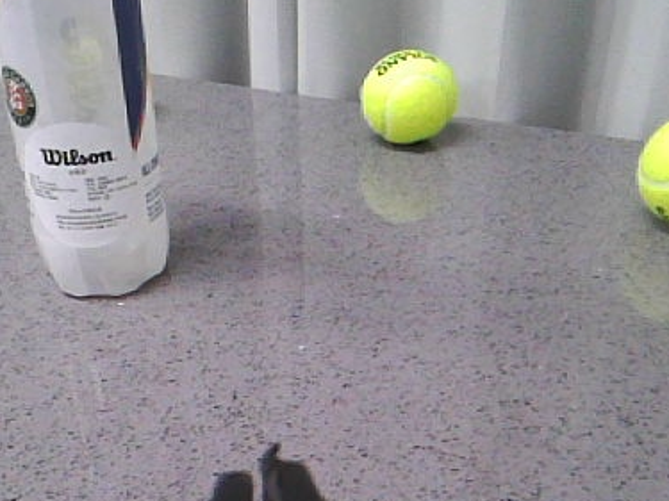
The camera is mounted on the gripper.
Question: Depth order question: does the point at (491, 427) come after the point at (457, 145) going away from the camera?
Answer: No

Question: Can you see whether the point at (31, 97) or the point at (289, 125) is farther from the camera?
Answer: The point at (289, 125)

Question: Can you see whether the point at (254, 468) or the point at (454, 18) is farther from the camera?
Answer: The point at (454, 18)

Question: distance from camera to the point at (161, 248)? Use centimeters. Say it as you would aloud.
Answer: Forty-eight centimetres

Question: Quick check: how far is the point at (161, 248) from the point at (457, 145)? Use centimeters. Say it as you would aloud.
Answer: Twenty-seven centimetres

